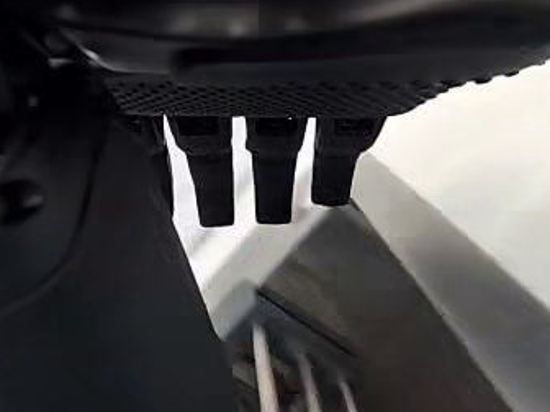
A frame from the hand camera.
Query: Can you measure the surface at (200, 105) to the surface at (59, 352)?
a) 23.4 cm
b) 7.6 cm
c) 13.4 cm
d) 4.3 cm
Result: d
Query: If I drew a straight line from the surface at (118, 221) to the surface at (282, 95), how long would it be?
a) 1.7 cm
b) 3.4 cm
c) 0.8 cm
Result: b
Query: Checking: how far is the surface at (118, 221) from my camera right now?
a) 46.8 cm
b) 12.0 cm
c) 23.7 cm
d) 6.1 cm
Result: d
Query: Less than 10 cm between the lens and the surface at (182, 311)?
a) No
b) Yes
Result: b
